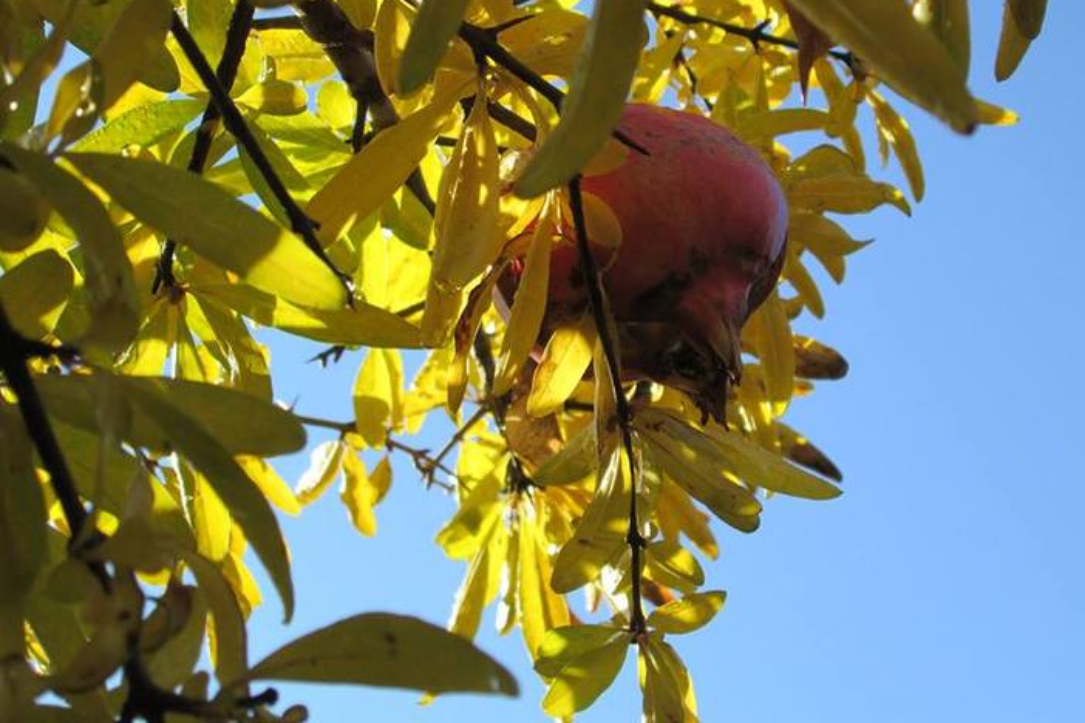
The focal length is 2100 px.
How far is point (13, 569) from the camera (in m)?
0.468
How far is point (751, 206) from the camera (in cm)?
61.5
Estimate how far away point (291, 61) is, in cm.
79.3
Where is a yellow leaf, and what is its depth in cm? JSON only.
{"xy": [598, 56], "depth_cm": 43.2}
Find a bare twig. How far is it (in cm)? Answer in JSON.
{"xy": [619, 399], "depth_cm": 62.8}
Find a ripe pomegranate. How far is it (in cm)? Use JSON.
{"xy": [682, 252], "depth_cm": 60.3}
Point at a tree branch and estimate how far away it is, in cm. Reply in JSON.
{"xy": [223, 102], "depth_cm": 56.4}
